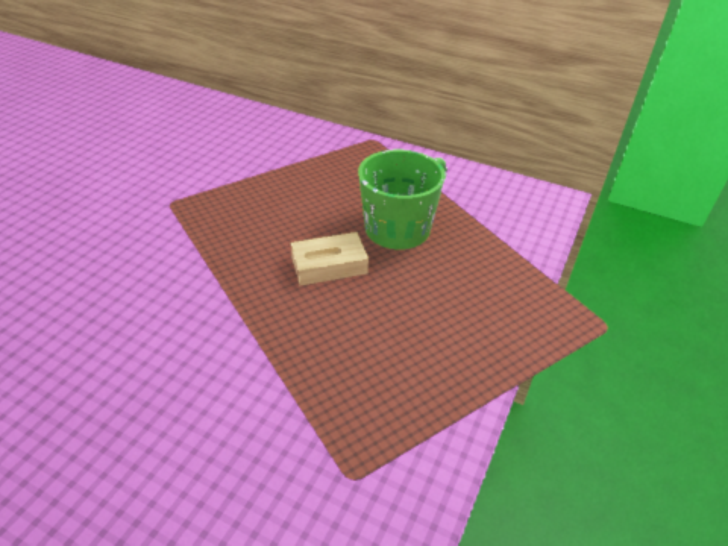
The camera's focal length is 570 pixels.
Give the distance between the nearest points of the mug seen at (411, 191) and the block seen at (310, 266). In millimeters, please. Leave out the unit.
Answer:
17
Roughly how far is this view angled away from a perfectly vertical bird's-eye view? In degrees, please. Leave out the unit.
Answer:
47
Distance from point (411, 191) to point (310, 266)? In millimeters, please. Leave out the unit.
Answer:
160
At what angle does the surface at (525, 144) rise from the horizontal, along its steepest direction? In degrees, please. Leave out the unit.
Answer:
90
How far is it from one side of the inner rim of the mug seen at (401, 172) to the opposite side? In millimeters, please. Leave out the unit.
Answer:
82
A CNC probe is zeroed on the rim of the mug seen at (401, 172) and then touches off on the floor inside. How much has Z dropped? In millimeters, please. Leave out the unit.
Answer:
71
